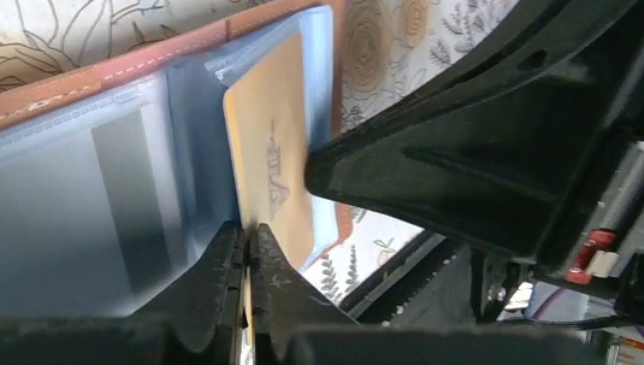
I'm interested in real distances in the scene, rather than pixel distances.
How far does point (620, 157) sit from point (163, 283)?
0.13 metres

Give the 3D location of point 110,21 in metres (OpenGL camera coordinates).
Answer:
(-0.053, 0.041, -0.123)

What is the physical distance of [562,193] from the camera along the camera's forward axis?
16.9 cm

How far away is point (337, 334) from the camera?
0.112ft

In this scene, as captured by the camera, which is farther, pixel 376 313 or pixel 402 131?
pixel 376 313

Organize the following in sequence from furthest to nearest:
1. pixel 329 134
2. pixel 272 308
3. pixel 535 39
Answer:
pixel 329 134, pixel 535 39, pixel 272 308

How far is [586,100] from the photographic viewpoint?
0.16m

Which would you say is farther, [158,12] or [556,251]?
[556,251]

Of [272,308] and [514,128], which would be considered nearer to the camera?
[272,308]

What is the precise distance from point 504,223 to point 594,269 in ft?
0.09

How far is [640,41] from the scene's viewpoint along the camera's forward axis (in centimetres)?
15.1

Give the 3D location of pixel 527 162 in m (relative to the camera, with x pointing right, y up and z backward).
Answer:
(0.066, 0.007, -0.177)

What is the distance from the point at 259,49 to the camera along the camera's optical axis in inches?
5.67

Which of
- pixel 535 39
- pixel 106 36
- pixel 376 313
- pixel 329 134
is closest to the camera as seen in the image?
pixel 106 36

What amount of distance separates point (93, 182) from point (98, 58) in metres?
0.03

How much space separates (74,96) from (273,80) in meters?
0.06

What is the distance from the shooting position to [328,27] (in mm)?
176

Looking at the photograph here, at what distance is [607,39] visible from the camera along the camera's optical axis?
15.7 centimetres

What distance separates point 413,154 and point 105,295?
0.344ft

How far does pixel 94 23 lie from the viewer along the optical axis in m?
0.12

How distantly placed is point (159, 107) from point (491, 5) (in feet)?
0.82

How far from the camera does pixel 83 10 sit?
0.12 metres

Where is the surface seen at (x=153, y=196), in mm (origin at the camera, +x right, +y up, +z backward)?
(-44, -4, -130)
